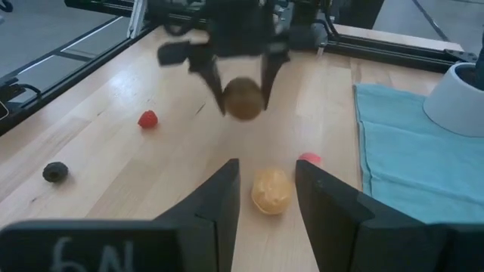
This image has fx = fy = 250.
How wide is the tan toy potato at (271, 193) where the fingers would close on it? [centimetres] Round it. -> About 4 cm.
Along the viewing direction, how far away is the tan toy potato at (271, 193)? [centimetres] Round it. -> About 25 cm.
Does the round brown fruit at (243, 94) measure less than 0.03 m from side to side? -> No.
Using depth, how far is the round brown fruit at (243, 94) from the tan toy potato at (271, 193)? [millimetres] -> About 123 mm.
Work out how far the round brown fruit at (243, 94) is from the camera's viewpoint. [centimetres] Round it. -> About 30 cm.
